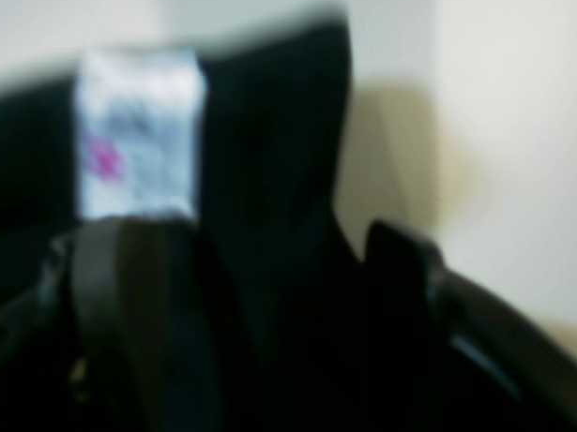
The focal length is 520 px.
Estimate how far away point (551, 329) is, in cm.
17.3
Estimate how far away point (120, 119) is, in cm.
13.0
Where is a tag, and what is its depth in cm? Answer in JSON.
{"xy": [139, 90], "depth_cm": 12.9}
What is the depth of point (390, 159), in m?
0.18
